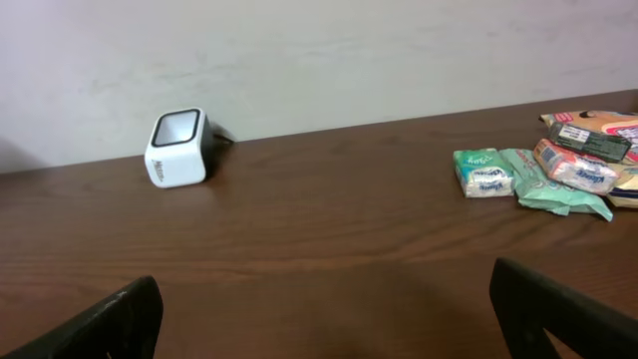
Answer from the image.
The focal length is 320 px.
Ignoring sideways offset, the teal packet at pixel (545, 194) is ahead of the fingertips along the gripper's axis by twenty-three centimetres.
For the fingers to line up with the teal packet at pixel (545, 194), the hand should shift twenty-four centimetres to the right.
